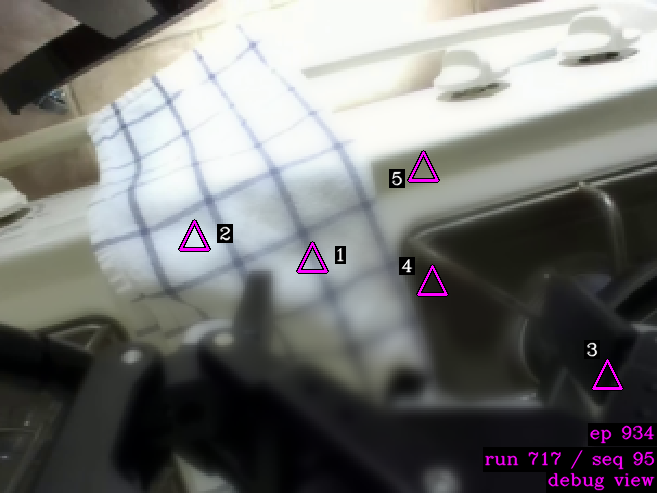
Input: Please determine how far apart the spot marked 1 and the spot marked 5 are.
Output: Approx. 8.1 cm.
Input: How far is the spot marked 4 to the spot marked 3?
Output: Approx. 18.3 cm.
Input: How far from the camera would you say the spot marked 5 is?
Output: Approx. 28.4 cm.
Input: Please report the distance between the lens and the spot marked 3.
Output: Approx. 12.8 cm.
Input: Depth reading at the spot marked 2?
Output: Approx. 26.8 cm.
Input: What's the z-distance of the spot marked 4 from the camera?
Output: Approx. 31.0 cm.
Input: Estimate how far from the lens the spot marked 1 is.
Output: Approx. 27.8 cm.
